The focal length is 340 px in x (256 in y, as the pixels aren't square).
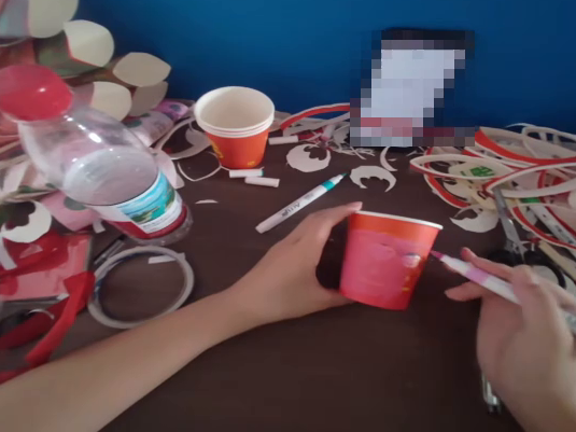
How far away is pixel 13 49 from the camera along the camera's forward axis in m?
0.28

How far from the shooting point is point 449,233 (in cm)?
35.1

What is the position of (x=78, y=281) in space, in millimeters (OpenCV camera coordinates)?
(-161, 66, 265)

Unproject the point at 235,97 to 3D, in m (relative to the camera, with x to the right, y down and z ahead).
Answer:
(-0.050, -0.150, 0.310)

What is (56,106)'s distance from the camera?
147 millimetres

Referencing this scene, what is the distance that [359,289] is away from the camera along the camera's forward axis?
0.895 feet

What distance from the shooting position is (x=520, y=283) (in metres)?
0.23

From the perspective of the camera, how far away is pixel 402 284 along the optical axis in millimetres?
264

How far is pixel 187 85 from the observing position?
36.9 cm

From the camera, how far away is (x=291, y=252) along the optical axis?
273mm

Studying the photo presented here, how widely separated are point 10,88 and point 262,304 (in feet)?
0.75

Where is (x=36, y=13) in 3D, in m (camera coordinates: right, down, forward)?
(-0.182, -0.194, 0.215)

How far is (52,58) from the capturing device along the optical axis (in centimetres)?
24.5
